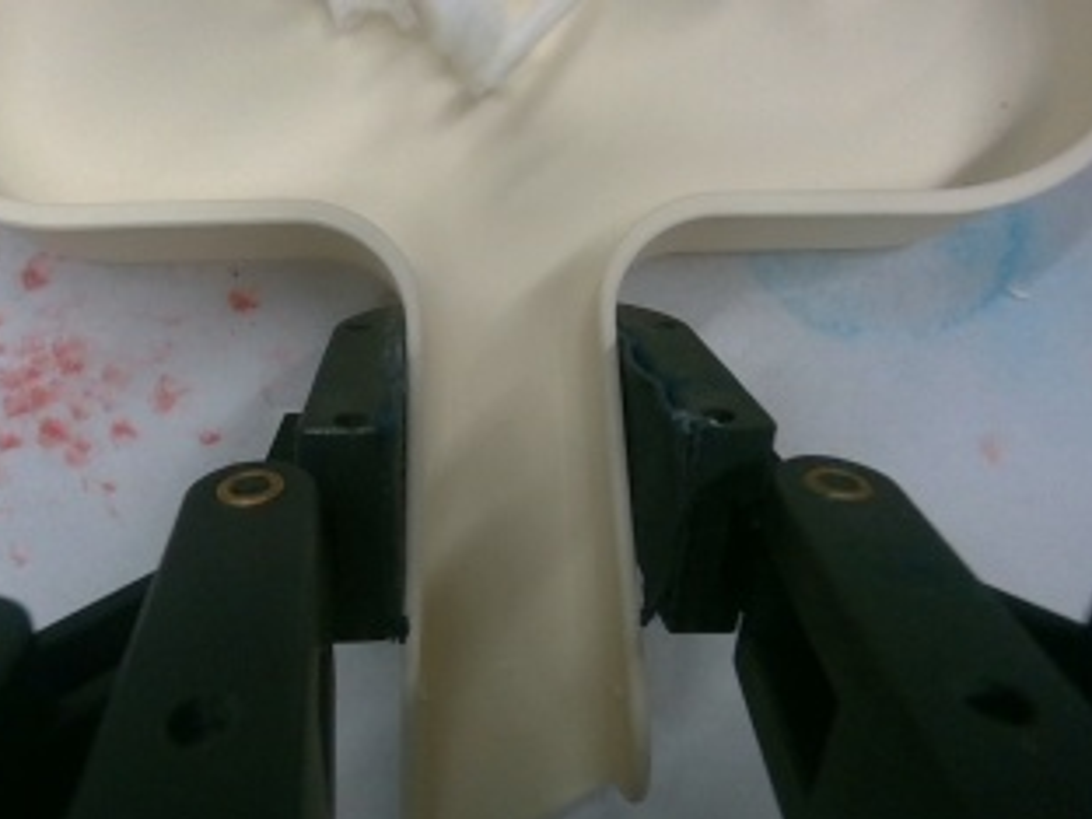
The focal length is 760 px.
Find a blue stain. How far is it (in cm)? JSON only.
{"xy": [911, 292], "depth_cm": 11.4}
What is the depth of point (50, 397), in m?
0.11
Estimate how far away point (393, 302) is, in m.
0.10
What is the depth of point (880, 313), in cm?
11.4
